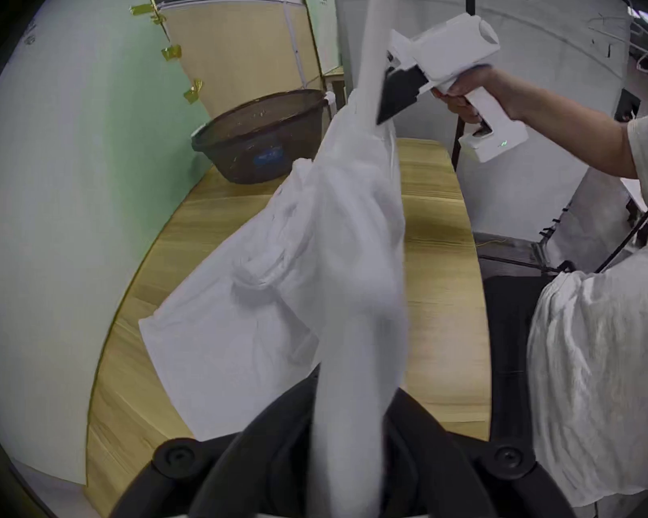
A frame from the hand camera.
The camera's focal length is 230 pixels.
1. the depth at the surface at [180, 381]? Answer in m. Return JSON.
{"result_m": 0.259}
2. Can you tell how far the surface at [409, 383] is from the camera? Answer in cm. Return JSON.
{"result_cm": 22.5}
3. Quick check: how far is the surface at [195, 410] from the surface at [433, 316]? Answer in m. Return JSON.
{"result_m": 0.347}
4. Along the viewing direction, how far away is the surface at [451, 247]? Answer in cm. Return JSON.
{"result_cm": 33.2}
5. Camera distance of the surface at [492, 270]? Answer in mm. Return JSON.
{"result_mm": 974}
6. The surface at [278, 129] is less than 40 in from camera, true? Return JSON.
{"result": true}
